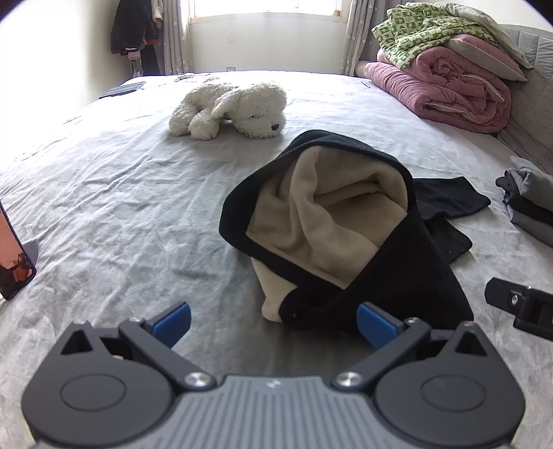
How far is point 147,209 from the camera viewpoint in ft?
1.094

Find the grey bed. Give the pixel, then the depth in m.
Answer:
(114, 214), 0.320 m

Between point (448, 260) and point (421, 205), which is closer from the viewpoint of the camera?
point (448, 260)

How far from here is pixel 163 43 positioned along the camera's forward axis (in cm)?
168.9

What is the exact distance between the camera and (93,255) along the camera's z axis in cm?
26.6

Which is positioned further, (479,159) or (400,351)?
(479,159)

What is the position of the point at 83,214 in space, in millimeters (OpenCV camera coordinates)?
(-298, -46, 324)

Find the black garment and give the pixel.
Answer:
[408, 273]

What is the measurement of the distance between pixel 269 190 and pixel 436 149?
0.531m

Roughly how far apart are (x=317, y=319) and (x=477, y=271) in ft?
0.782

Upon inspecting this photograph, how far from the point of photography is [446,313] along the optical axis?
19.3 centimetres

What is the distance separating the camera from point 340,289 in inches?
8.31

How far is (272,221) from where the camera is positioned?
24.8 centimetres

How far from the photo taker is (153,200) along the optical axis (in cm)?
34.9

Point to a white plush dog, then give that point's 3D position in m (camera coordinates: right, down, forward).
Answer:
(238, 107), at (-0.068, -0.267, 0.455)

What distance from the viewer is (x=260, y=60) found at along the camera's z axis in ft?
6.420

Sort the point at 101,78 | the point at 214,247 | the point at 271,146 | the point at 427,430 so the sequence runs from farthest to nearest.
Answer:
the point at 101,78, the point at 271,146, the point at 214,247, the point at 427,430

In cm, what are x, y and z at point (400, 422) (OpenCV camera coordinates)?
(2.8, 3.9, 4.1)

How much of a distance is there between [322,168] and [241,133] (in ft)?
1.133

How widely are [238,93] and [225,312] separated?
420 mm
